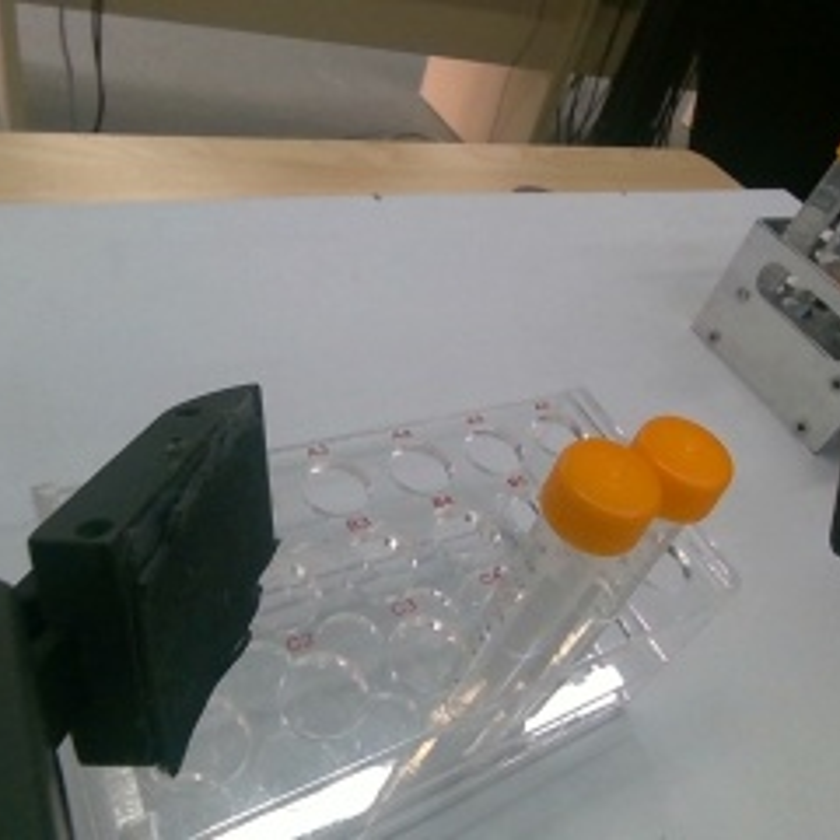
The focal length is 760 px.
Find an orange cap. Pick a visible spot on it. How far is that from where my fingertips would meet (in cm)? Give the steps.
Where the fingertips would meet: pixel (542, 433), depth ≈ 11.2 cm
Orange cap: pixel (603, 488), depth ≈ 13.8 cm
Forward = object depth - fingertip depth = 13.8 - 11.2 = 2.6 cm
Right of the fingertips ≈ 1.3 cm
Down from the fingertips ≈ 1.0 cm
Total distance = √(forward² + right² + down²) = √(2.6² + 1.3² + 1.0²) = 3.1 cm
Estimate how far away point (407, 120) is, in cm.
220.3
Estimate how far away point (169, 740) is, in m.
0.07
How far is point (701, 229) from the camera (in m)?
0.54
